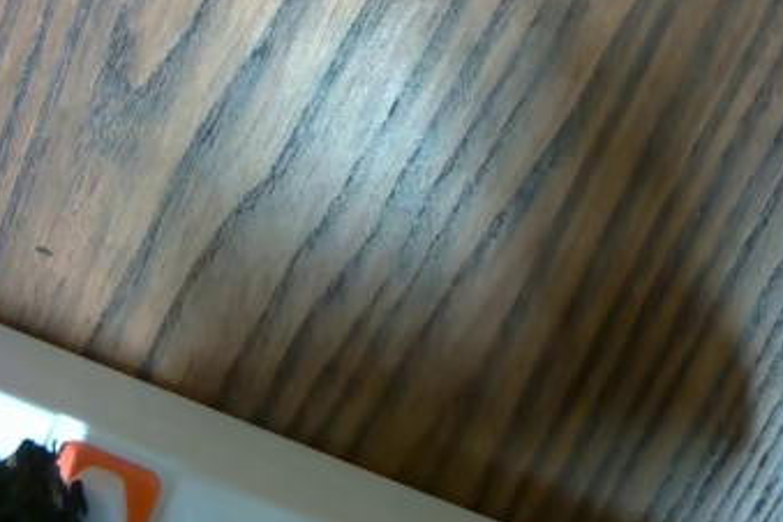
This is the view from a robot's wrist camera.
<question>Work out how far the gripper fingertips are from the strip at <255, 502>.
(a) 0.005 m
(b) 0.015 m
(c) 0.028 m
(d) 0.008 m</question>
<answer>c</answer>
